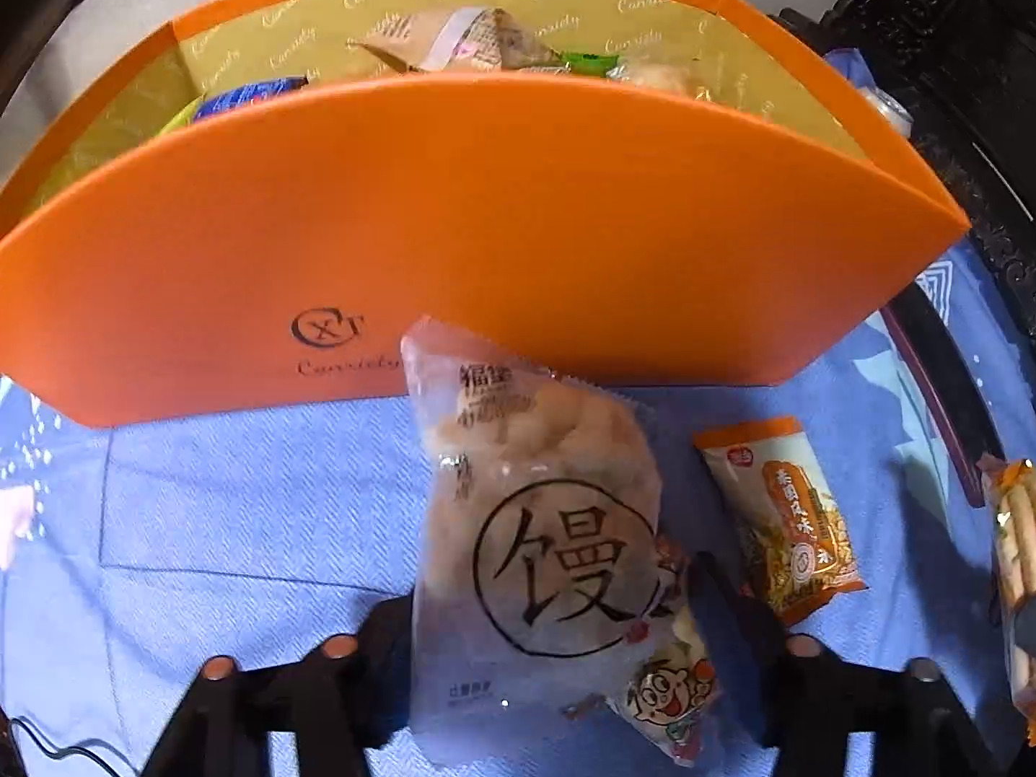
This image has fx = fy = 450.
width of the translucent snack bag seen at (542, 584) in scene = 51 mm
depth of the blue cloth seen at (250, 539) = 124 mm
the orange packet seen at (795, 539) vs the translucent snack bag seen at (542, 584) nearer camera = The translucent snack bag
